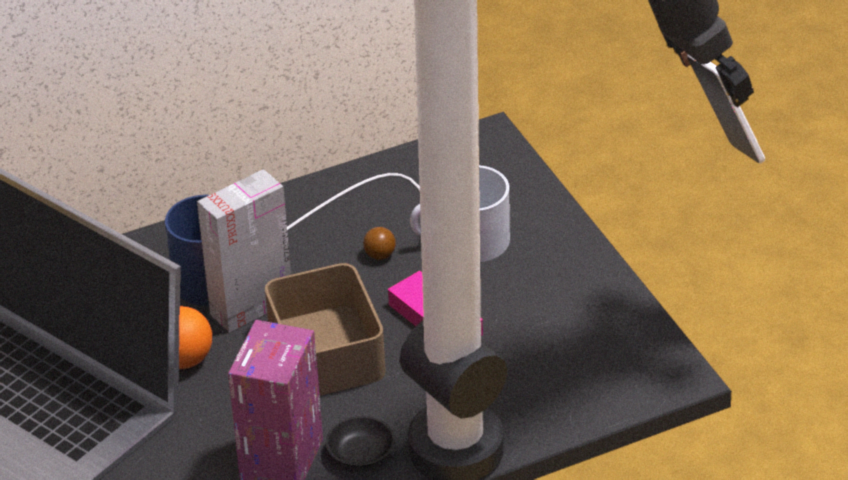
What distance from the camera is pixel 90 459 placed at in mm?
3019

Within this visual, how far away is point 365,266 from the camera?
128.75 inches

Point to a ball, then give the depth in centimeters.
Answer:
(379,243), 325.2 centimeters

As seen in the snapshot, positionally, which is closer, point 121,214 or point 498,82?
point 121,214

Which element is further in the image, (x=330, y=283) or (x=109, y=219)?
(x=109, y=219)

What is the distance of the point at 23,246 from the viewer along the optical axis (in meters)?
3.129

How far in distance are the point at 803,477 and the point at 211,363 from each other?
1255 mm

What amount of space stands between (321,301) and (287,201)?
0.216 meters

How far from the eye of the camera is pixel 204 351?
10.229 ft

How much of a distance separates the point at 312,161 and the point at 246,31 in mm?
262

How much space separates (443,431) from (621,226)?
161.0cm

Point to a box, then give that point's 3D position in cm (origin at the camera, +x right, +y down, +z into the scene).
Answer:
(243,247), at (-21.0, 0.9, 312.4)

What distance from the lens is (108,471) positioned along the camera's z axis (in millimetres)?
3017

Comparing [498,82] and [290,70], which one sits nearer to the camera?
[290,70]

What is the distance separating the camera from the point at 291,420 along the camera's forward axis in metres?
2.909

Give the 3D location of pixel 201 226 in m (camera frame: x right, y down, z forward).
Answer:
(-0.259, -0.016, 3.118)

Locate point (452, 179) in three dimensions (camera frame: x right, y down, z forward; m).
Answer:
(0.029, -0.062, 2.729)

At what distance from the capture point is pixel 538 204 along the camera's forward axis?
10.984 feet

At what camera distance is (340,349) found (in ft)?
10.058
